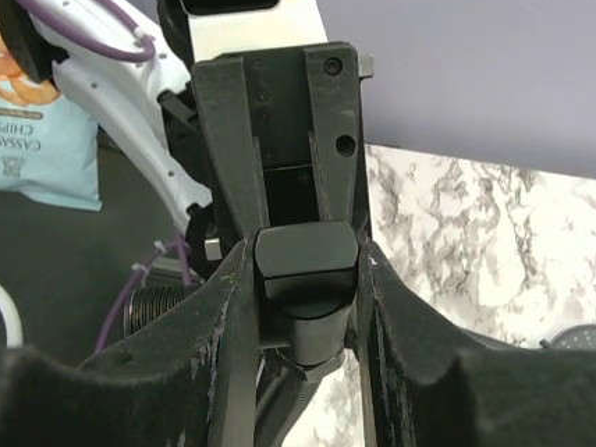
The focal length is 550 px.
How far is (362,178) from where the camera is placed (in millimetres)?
237

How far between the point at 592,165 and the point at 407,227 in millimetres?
282

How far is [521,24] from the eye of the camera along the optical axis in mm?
578

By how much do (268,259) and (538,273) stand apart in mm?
546

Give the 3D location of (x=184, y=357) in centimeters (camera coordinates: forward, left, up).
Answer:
(7.9, 1.6, -1.8)

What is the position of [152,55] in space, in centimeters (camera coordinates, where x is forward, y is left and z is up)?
(39.9, 10.6, 12.3)

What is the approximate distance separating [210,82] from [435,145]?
577 millimetres

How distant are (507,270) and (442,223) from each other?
0.304ft

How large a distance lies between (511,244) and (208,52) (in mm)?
490

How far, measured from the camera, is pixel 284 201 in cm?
24.7

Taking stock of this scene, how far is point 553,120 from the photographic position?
0.664 m

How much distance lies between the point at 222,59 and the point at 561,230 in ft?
1.777

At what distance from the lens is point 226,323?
96 millimetres

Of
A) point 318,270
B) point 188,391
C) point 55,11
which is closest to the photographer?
point 188,391

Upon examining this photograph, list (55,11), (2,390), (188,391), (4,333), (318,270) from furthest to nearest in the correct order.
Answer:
1. (4,333)
2. (55,11)
3. (318,270)
4. (188,391)
5. (2,390)

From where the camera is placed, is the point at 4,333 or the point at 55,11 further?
the point at 4,333

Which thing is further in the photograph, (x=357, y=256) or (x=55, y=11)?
(x=55, y=11)

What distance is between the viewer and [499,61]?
0.621 m

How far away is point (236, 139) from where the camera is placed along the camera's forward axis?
0.216 m

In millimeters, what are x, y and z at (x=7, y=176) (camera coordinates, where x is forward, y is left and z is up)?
(664, 343, 57)

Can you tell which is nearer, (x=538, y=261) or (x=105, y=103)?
(x=105, y=103)

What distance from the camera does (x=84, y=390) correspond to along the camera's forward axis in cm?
4.5

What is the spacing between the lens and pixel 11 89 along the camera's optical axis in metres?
0.642
